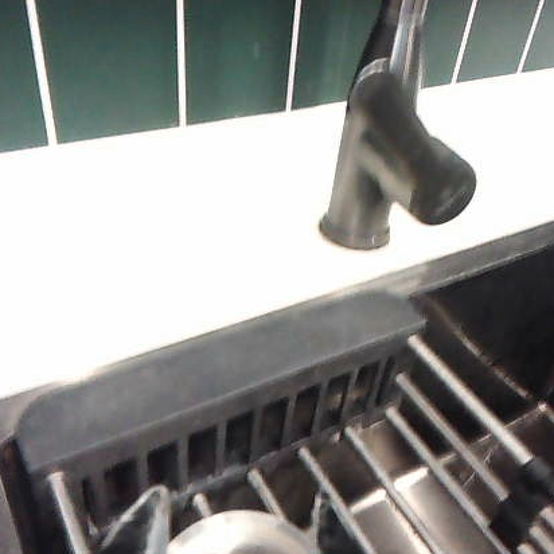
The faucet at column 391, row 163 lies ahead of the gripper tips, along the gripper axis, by 240 millimeters.
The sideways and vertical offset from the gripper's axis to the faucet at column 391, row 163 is 54 millimeters to the right and 26 millimeters down.
